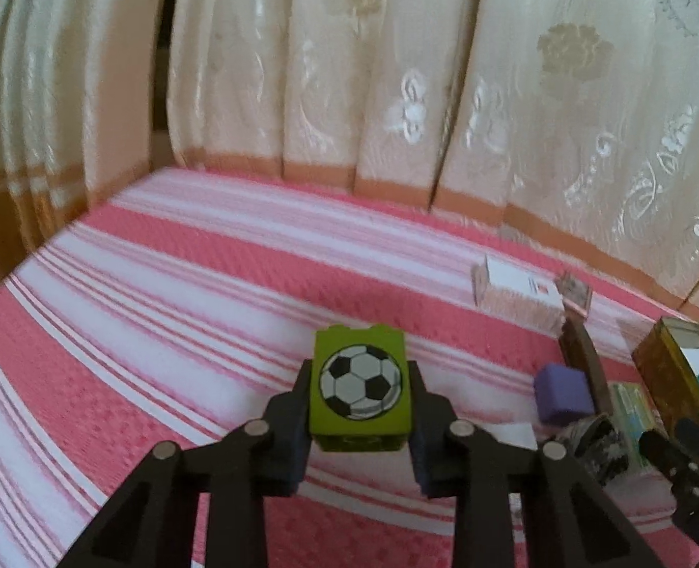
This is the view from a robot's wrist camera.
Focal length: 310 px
distance from camera to the green block:
9.0 centimetres.
real distance the spot at (397, 513) to the pink-and-white striped cloth near (164, 300):
19.2 centimetres.
